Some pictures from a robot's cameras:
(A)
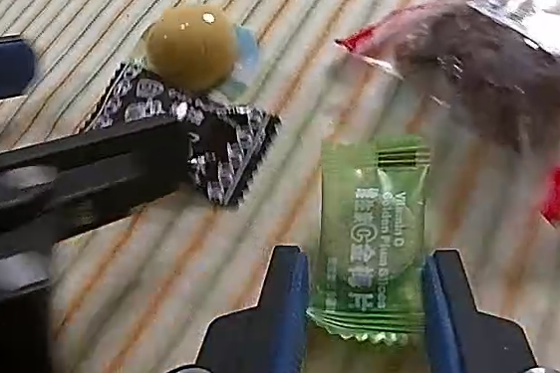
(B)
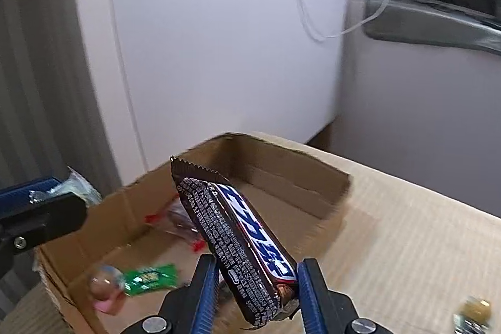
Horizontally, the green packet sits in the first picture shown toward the right.
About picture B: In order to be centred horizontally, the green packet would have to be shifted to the right.
